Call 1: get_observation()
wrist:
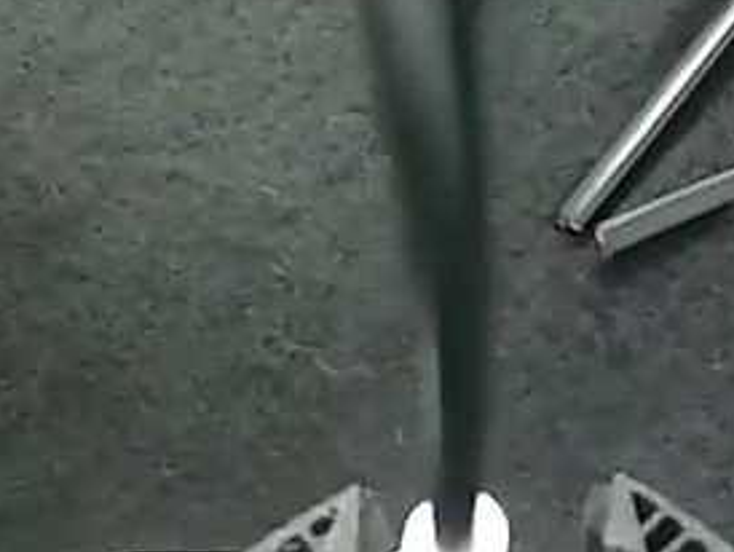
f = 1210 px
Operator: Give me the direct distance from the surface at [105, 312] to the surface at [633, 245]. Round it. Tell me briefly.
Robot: About 8 cm apart.
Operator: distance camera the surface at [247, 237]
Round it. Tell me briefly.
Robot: About 18 cm from the camera.
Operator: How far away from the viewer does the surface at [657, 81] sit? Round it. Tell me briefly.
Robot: Around 19 cm.
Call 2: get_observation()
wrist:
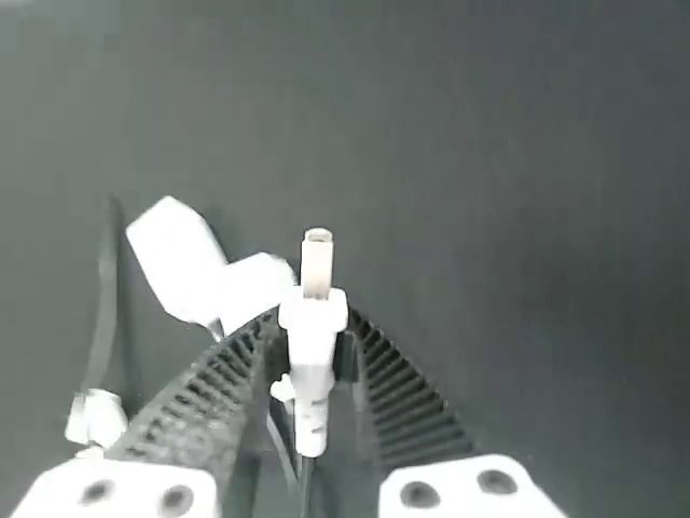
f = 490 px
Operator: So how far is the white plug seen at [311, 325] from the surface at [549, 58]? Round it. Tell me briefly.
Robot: Estimated: 16 cm.
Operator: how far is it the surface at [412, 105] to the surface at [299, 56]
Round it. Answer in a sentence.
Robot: That's roughly 7 cm.
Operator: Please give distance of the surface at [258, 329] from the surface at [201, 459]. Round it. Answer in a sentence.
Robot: I'd say 4 cm.
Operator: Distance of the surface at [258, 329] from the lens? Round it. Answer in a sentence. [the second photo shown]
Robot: It's 12 cm away.
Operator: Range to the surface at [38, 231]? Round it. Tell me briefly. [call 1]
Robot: About 18 cm from the camera.
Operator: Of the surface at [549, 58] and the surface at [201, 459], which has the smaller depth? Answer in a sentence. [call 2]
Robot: The surface at [201, 459] is closest.
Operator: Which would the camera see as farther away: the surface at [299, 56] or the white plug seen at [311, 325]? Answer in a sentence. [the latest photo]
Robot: The surface at [299, 56] is further.
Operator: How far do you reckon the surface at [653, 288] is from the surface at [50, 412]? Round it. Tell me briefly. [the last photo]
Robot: Approximately 28 cm.
